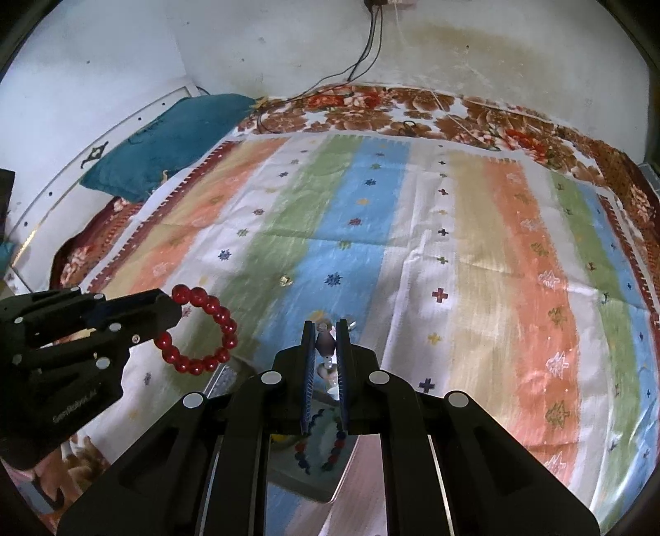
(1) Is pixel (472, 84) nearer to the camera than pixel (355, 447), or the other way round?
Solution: Should be pixel (355, 447).
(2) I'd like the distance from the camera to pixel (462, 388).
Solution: Close to 21.9 cm.
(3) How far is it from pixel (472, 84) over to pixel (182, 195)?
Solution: Close to 96.4 cm.
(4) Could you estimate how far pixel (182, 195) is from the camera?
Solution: I'd estimate 56.0 cm.
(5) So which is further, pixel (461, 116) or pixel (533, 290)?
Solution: pixel (461, 116)
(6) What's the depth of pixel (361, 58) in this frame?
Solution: It's roughly 65.3 cm from the lens.
